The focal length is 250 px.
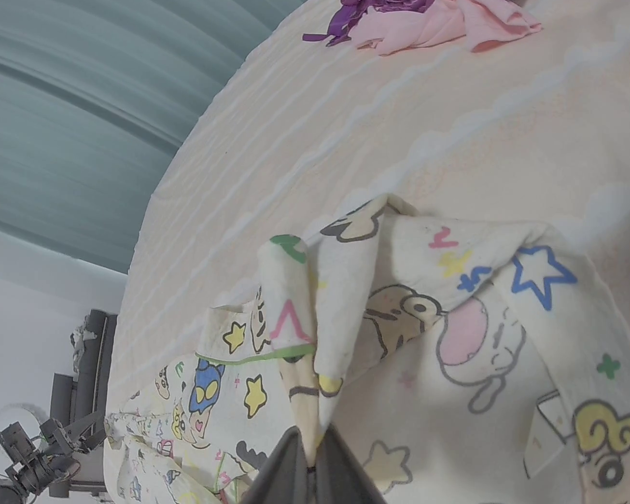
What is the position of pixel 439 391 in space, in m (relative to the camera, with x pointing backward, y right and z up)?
(-0.081, 0.049, -0.052)

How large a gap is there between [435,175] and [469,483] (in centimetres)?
13.5

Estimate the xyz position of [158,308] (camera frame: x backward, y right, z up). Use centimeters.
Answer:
(-37.0, -26.5, -8.8)

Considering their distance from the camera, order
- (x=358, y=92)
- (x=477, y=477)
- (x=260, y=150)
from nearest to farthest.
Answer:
(x=477, y=477)
(x=358, y=92)
(x=260, y=150)

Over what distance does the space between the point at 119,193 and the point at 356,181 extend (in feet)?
6.46

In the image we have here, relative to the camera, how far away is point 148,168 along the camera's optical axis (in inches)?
56.07

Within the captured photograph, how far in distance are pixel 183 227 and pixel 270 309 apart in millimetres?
420

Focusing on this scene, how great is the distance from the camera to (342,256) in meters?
0.08

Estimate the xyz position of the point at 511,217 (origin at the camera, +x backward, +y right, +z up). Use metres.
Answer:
(-0.090, 0.081, 0.017)

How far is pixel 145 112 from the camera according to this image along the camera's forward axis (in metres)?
1.17

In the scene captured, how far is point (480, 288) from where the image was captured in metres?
0.09

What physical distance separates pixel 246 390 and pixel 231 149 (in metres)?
0.38

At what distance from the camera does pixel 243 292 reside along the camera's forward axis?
7.62 inches

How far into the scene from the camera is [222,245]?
0.26 meters

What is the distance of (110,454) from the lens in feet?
1.31

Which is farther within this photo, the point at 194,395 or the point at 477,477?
the point at 194,395

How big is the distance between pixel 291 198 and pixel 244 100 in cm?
44.3

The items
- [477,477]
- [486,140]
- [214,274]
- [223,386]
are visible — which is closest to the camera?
[477,477]

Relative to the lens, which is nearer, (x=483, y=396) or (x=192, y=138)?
(x=483, y=396)

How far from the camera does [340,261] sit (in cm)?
7.7

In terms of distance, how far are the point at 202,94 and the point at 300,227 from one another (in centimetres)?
144.5

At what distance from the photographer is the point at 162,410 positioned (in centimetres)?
22.9

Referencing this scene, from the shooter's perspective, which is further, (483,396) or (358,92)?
(358,92)
